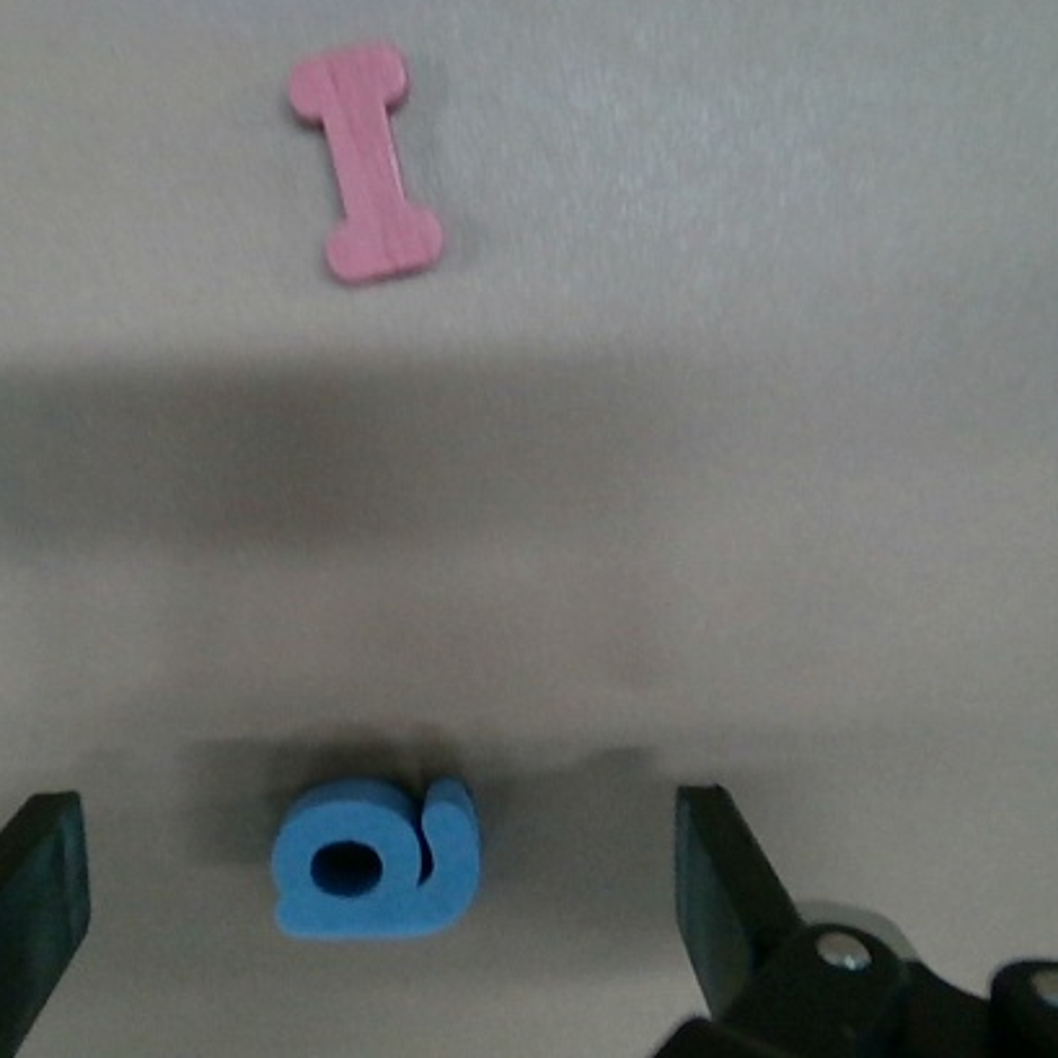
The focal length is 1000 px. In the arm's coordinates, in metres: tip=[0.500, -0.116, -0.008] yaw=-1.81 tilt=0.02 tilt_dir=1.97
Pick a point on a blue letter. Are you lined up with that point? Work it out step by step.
Blue letter: at (373, 857)
Where the gripper would land: (381, 805)
Offset right in the image: about -0.001 m
Offset up in the image: about -0.008 m
Image right, in the arm's axes = (cos(yaw), sin(yaw)) = (cos(-1.81), sin(-1.81)) = (-0.237, -0.972)
Image up, in the arm's axes = (-sin(yaw), cos(yaw)) = (0.972, -0.237)
Move = offset right * image right + offset up * image up = -0.001 * (-0.237, -0.972) + (-0.008) * (0.972, -0.237) = (-0.008, 0.003) m
New position = tip + move = (0.500, -0.116) + (-0.008, 0.003) = (0.492, -0.113) m
Length of the move = sqrt((-0.008)^2 + 0.003^2) = 0.009 m
Lined up (within 0.02 m)? 0.009 < 0.02, so yes
